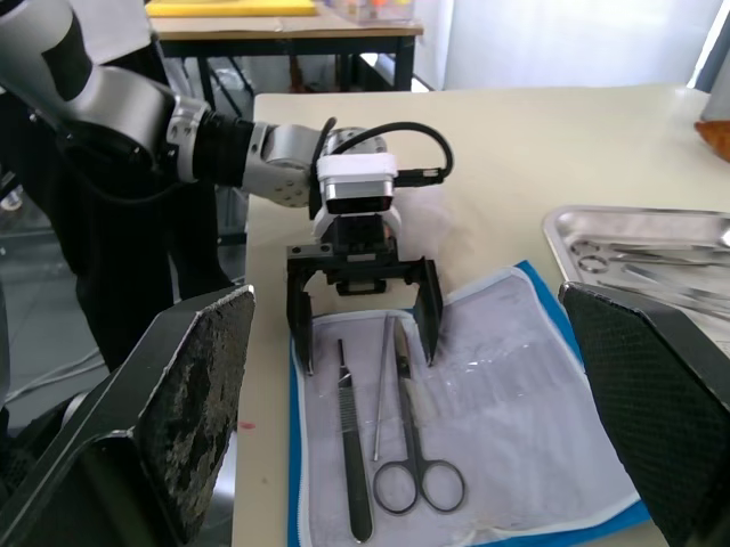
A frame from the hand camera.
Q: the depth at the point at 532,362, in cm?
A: About 26.4 centimetres from the camera.
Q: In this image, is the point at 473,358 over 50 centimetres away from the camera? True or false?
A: False.
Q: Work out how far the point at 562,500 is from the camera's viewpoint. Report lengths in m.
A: Estimated at 0.210 metres.
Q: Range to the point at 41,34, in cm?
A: Roughly 27.1 centimetres from the viewpoint.
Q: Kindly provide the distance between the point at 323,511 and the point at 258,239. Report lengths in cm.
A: Around 23.1 centimetres, point to point.
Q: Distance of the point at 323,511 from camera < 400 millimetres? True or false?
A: True.
